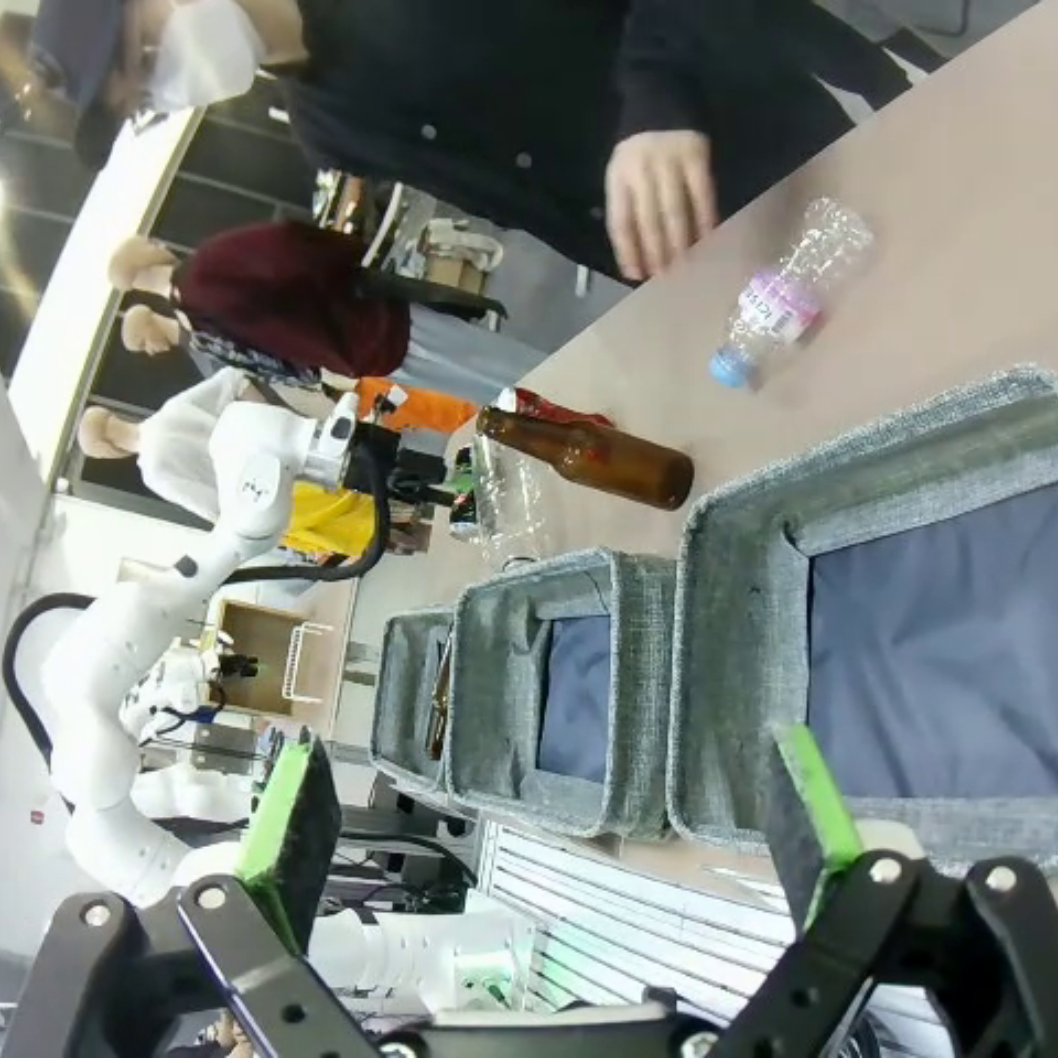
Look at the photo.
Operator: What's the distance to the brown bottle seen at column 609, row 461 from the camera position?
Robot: The z-distance from the camera to the brown bottle seen at column 609, row 461 is 26.2 inches.
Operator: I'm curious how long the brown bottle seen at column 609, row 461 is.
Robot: Measured end to end, the brown bottle seen at column 609, row 461 is approximately 7.6 inches.
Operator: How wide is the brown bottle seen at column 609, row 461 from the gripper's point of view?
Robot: Edge to edge, the brown bottle seen at column 609, row 461 spans 2.1 inches.
